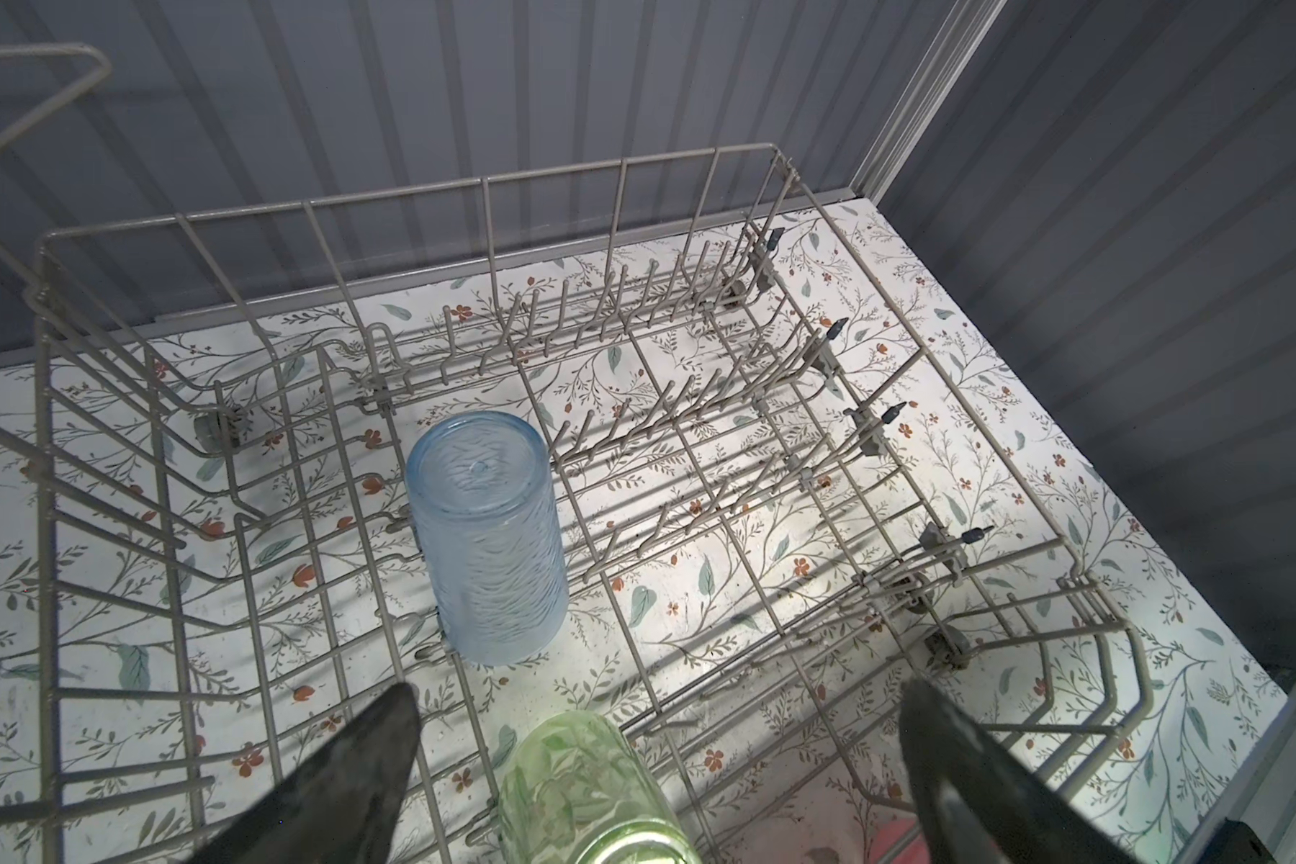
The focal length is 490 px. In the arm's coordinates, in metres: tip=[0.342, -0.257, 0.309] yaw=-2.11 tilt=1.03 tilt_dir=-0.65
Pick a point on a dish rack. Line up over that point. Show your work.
Dish rack: pixel (271, 439)
Going straight down, the gripper lands at: (584, 737)
Offset right in the picture ≈ -0.257 m
Offset up in the picture ≈ 0.194 m
Picture right, in the arm's axes = (cos(yaw), sin(yaw)) = (cos(-2.11), sin(-2.11)) = (-0.513, -0.858)
Picture up, in the arm's axes = (-sin(yaw), cos(yaw)) = (0.858, -0.513)
Move = offset right · picture right + offset up · picture up = -0.257 · (-0.513, -0.858) + 0.194 · (0.858, -0.513) = (0.298, 0.121) m
New position = tip + move = (0.342, -0.257) + (0.298, 0.121) = (0.640, -0.136) m
Length of the move = √(0.298² + 0.121²) = 0.322 m
Already lined up (within 0.02 m)? 0.322 ≥ 0.02, so no
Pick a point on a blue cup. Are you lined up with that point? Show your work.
Blue cup: pixel (482, 505)
Going straight down, the gripper lands at: (584, 737)
Offset right in the picture ≈ -0.058 m
Offset up in the picture ≈ 0.083 m
Picture right, in the arm's axes = (cos(yaw), sin(yaw)) = (cos(-2.11), sin(-2.11)) = (-0.513, -0.858)
Picture up, in the arm's axes = (-sin(yaw), cos(yaw)) = (0.858, -0.513)
Move = offset right · picture right + offset up · picture up = -0.058 · (-0.513, -0.858) + 0.083 · (0.858, -0.513) = (0.101, 0.007) m
New position = tip + move = (0.342, -0.257) + (0.101, 0.007) = (0.443, -0.250) m
Length of the move = √(0.101² + 0.007²) = 0.101 m
Lined up (within 0.02 m)? 0.101 ≥ 0.02, so no
